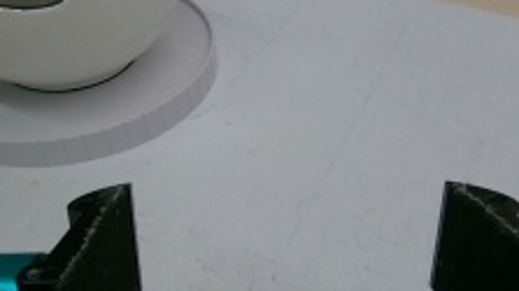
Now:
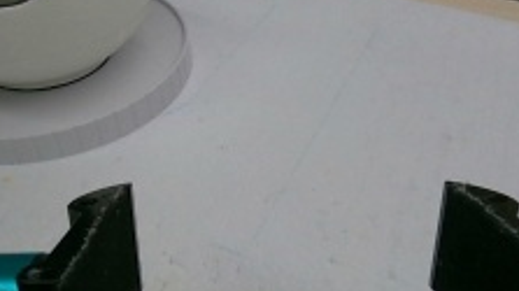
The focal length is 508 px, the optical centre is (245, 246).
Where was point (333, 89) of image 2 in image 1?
[362, 92]
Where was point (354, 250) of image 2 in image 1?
[391, 258]
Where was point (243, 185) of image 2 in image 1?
[274, 190]
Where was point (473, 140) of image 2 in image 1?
[506, 146]
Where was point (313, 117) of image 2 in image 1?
[342, 121]
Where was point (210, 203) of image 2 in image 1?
[242, 209]
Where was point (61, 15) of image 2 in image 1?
[94, 16]
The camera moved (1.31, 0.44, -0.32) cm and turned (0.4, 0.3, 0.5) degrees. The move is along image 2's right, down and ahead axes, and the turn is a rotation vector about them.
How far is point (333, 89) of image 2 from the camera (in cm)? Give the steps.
Match in image 1: (362, 92)
Lens distortion: small
With the camera's turn undone = (362, 92) rotated by (-0.4, -0.3, -0.5) degrees = (358, 95)
Parallax in x = 358 - 333 = 25 px
Pixels from centre = 358 - 245 = 113 px
Depth = (focal length * move right - pixels from centre * move ahead) / parallax = (508 * 1.31 - 113 * (-0.32)) / 25 = (665.48 - (-36.16)) / 25 = 701.64 / 25 = 28.1 cm
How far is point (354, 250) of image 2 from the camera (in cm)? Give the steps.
Match in image 1: (391, 258)
Lens distortion: small
With the camera's turn undone = (391, 258) rotated by (-0.4, -0.3, -0.5) degrees = (388, 260)
Parallax in x = 388 - 354 = 34 px
Pixels from centre = 388 - 245 = 143 px
Depth = (focal length * move right - pixels from centre * move ahead) / parallax = (508 * 1.31 - 143 * (-0.32)) / 34 = (665.48 - (-45.76)) / 34 = 711.24 / 34 = 20.9 cm
